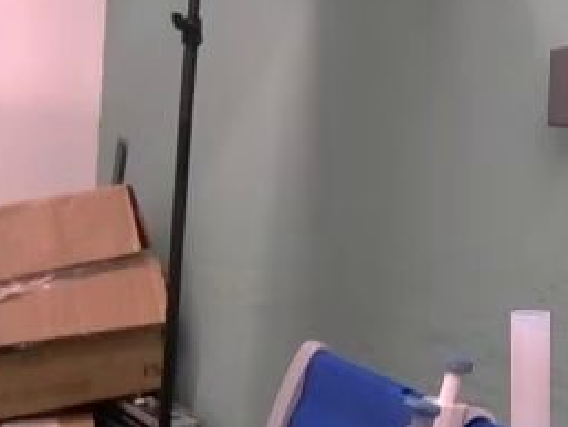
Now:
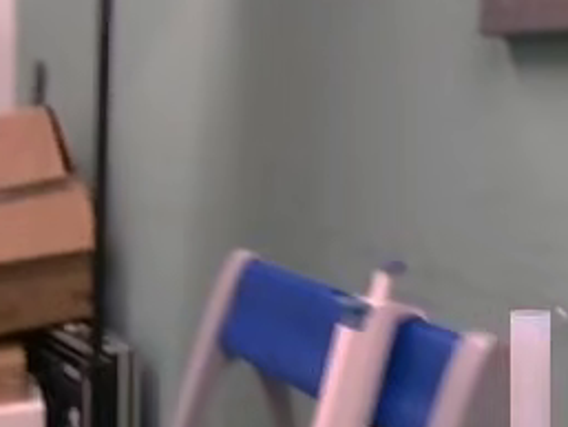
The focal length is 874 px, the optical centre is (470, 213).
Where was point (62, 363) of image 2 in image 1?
out of view
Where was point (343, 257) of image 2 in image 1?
[409, 341]
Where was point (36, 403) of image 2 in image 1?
out of view
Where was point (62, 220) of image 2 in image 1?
[138, 294]
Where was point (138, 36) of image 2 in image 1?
[216, 118]
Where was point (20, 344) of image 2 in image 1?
[91, 414]
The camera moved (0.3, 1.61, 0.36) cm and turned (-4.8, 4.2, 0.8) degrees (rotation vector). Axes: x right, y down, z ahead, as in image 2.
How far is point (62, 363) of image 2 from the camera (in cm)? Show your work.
In image 1: out of view, so can't triangulate
Estimated depth ≈ 173.6 cm
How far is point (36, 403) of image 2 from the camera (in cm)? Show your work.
In image 1: out of view, so can't triangulate
Estimated depth ≈ 168.8 cm
